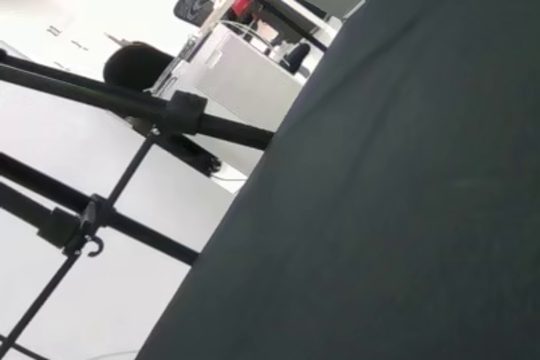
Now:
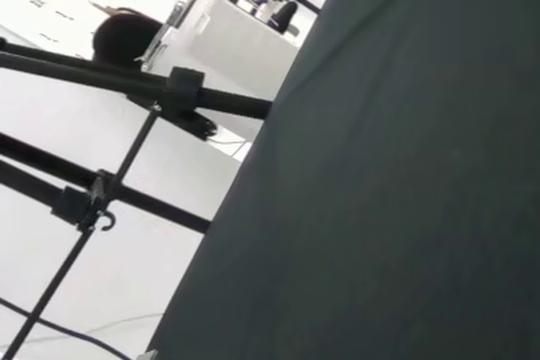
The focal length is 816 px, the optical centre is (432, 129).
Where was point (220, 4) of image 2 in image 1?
[233, 41]
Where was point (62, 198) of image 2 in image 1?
[50, 220]
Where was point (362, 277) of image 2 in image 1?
[354, 314]
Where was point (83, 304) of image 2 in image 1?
[63, 334]
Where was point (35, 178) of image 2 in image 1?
[24, 197]
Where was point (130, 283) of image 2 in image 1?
[118, 316]
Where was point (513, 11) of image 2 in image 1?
[536, 37]
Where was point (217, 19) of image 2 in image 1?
[229, 55]
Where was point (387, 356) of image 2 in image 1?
out of view
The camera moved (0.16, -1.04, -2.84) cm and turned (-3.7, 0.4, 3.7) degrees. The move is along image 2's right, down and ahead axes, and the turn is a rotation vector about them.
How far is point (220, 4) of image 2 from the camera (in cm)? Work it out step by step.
In image 1: (233, 41)
Lens distortion: small
Corrected for the turn = (233, 41) rotated by (3.7, -0.4, -3.7) degrees = (218, 0)
Parallax in y = 0 - 4 = -4 px, too small to triangulate
Estimated depth: about 280.1 cm
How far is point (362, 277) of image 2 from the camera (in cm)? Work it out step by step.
In image 1: (354, 314)
Lens distortion: small
Corrected for the turn = (354, 314) rotated by (3.7, -0.4, -3.7) degrees = (360, 264)
Parallax in y = 264 - 277 = -13 px
Pixels from centre = 264 - 129 = 135 px
Depth = (focal length * move down - pixels from centre * move ahead) / parallax = (816 * (-1.04) - 135 * (-2.84)) / (-13) = (-848.64 - (-383.4)) / (-13) = -465.24 / (-13) = 35.8 cm
